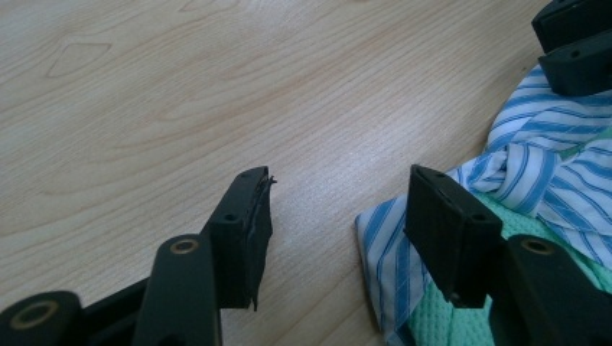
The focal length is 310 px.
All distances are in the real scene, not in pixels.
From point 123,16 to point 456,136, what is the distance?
17.3 cm

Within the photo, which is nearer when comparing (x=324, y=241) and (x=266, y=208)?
(x=266, y=208)

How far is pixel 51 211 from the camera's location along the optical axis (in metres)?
0.122

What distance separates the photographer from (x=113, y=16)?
155 mm

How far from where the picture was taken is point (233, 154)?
0.134m

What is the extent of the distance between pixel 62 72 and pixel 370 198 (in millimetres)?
151

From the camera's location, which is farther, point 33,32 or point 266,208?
point 33,32

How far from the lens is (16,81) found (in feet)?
0.461

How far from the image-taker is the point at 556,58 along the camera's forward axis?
0.121 metres

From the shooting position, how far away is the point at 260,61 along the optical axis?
0.496 feet

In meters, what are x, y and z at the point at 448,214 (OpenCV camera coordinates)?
(0.033, 0.009, 0.073)

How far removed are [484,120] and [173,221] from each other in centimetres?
14.5

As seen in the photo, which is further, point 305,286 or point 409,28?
point 409,28

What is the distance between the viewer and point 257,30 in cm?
15.7

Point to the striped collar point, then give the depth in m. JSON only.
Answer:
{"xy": [383, 238], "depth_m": 0.107}

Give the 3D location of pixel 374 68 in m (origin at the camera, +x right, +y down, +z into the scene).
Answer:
(0.033, -0.051, 0.153)

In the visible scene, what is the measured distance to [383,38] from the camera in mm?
160

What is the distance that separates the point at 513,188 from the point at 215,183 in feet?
0.373
